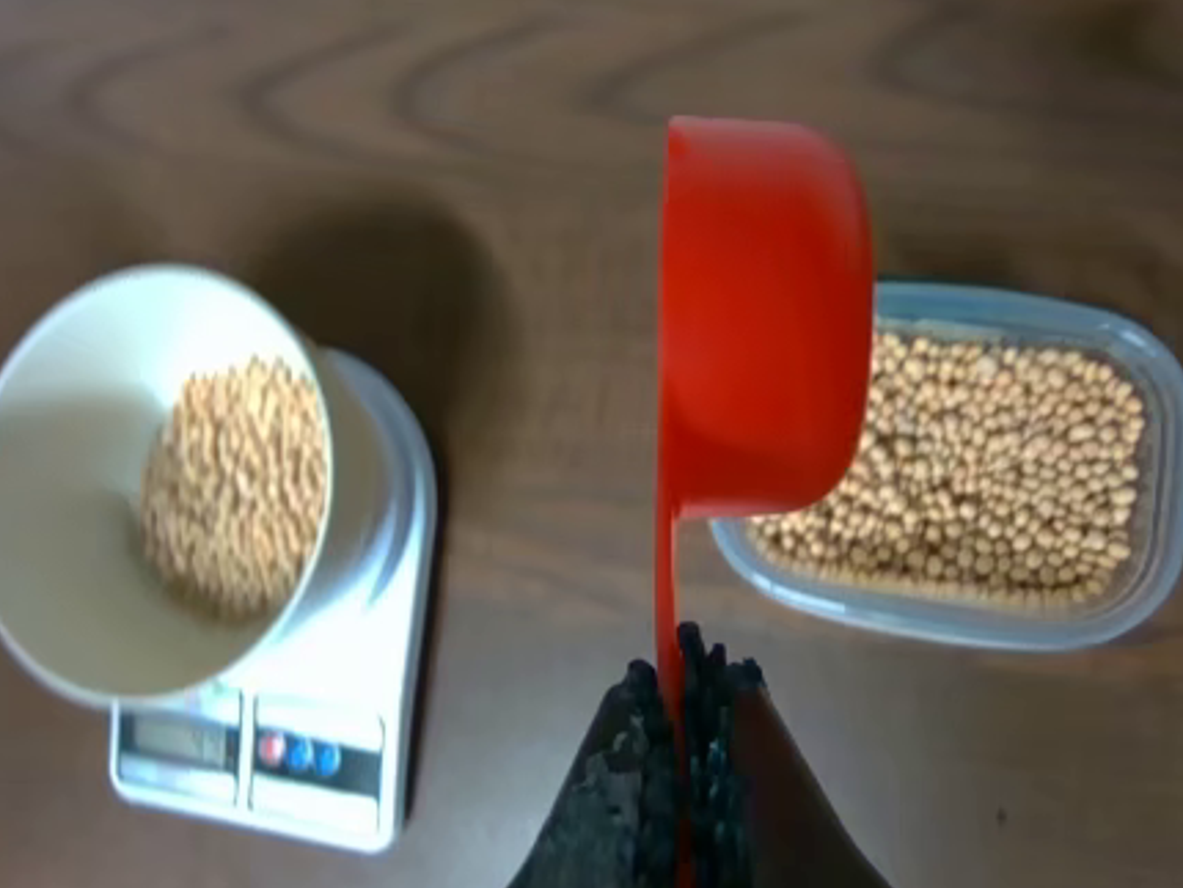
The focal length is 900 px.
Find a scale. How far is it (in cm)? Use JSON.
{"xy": [273, 751], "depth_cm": 40.7}
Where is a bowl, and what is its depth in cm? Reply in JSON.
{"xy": [163, 323], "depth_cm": 37.5}
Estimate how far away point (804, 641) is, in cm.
37.9
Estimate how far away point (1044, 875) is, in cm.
34.8
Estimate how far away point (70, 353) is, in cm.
37.0
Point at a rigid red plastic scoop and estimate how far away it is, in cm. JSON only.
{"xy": [763, 306], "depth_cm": 10.3}
